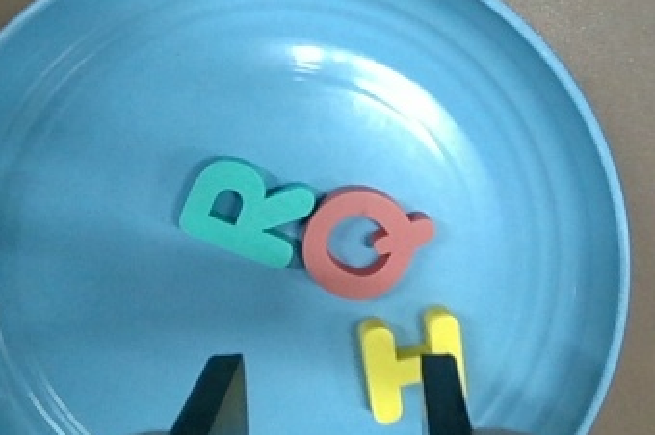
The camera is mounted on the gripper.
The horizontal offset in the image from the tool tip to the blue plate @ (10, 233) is 3.6 in left.
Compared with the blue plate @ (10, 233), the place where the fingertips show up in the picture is lower.
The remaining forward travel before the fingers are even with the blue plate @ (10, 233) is 1.8 in.
